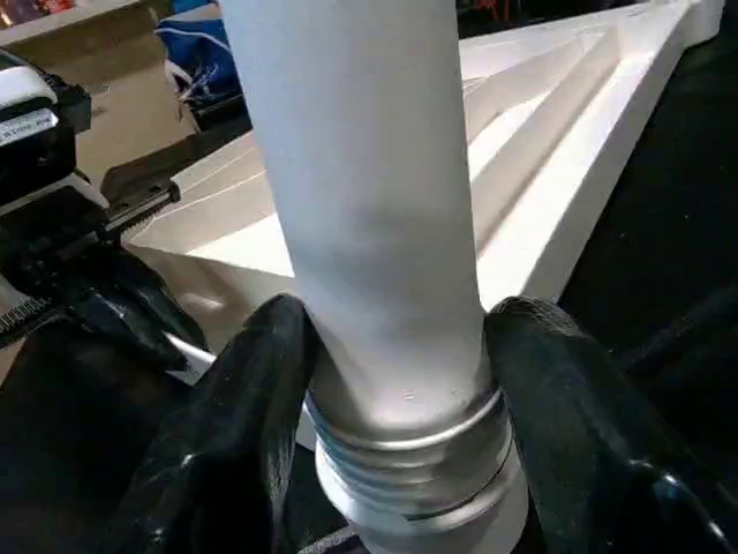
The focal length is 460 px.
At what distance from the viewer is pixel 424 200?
0.061 metres

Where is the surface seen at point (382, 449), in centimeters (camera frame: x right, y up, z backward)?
(0.2, -2.7, -7.5)

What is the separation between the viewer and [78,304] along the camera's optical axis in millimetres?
228

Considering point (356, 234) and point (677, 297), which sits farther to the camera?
point (677, 297)

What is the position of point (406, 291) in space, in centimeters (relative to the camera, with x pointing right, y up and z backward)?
(0.5, -0.1, -6.5)

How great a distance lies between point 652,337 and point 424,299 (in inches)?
6.46

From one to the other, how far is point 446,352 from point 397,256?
0.018 meters

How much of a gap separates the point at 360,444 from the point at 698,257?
0.213m

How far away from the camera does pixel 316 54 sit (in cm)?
5.2

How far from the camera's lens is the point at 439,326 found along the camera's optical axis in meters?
0.068

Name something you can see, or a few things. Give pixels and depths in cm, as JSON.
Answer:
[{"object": "white tapered tubular leg", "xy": [369, 209], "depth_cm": 5.9}]

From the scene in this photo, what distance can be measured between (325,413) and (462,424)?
24 millimetres

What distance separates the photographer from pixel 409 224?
0.061m

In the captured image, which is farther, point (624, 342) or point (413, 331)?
point (624, 342)

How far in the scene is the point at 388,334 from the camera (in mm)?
68

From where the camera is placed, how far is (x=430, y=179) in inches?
2.36

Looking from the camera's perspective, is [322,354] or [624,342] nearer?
[322,354]

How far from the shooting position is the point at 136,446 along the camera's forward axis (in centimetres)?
22.2
